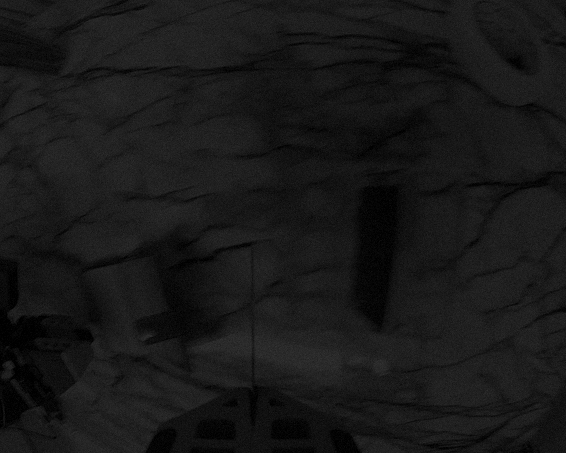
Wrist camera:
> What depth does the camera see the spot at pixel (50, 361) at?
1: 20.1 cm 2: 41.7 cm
1
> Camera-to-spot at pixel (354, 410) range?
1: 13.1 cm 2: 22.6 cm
2
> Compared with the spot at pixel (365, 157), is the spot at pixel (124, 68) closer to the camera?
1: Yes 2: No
2
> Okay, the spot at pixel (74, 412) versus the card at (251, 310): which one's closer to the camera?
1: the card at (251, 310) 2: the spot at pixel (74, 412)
1
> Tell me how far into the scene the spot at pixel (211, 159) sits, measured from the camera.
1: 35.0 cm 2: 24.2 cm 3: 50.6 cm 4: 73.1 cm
2
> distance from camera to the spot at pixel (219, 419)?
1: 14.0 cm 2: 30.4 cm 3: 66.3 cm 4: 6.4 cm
4
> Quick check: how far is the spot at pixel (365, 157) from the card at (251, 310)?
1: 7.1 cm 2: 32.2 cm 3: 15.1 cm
3
